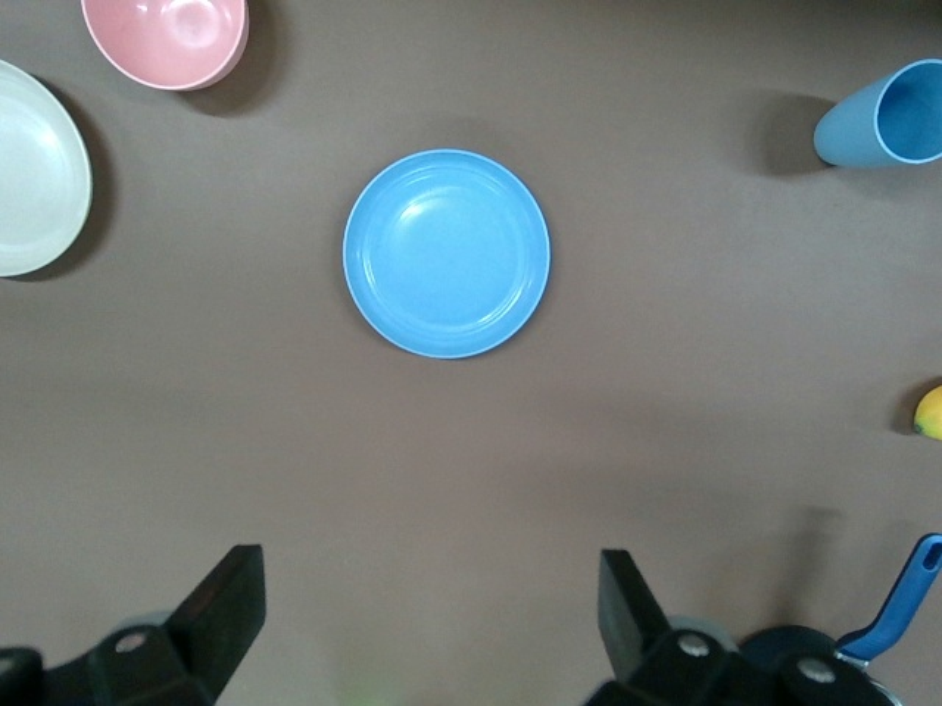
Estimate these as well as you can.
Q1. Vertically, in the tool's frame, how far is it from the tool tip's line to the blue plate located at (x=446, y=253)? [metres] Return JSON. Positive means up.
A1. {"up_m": 0.113}

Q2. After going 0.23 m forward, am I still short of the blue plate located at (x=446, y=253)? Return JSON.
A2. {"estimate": true}

